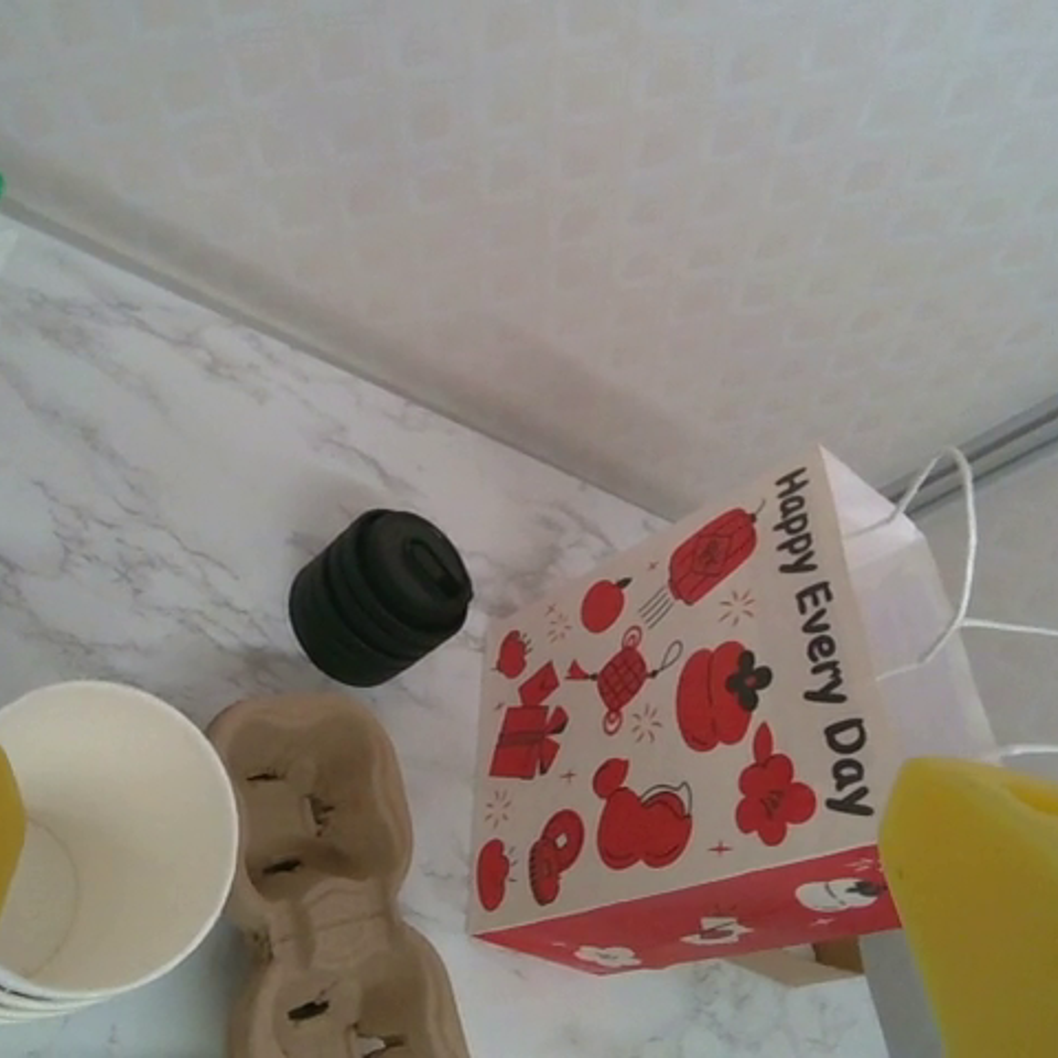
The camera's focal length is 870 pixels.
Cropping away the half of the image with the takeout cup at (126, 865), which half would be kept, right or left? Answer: right
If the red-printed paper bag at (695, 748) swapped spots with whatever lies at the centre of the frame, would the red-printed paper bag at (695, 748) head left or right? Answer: left
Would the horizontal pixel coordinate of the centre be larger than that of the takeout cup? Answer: yes
